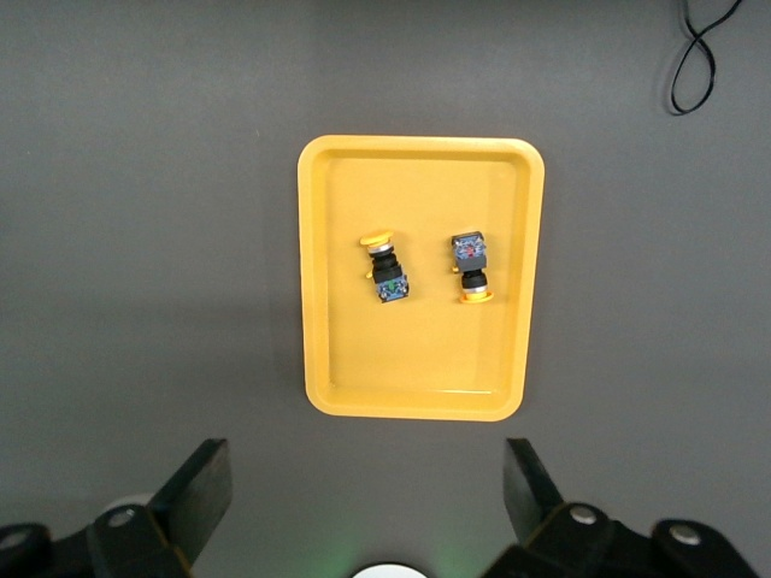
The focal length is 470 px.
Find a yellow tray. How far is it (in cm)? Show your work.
Location: (427, 355)
Endpoints: (415, 416), (422, 137)
Apparent size = √((422 - 415)² + (416 - 137)²) = 279 px
Physical size ≈ 33.0 cm
Distance from the camera = focal length × physical size / apparent size = 470 × 33.0 / 279 = 55.6 cm
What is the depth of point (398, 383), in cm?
59.5
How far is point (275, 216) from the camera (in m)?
0.550
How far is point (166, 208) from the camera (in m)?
0.555
